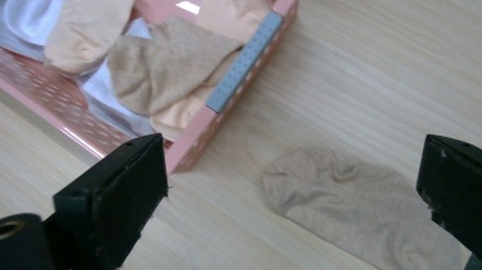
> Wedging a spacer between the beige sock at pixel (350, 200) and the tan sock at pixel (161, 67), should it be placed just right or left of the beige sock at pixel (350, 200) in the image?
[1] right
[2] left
2
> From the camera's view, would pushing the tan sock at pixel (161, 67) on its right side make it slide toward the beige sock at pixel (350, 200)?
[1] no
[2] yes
1
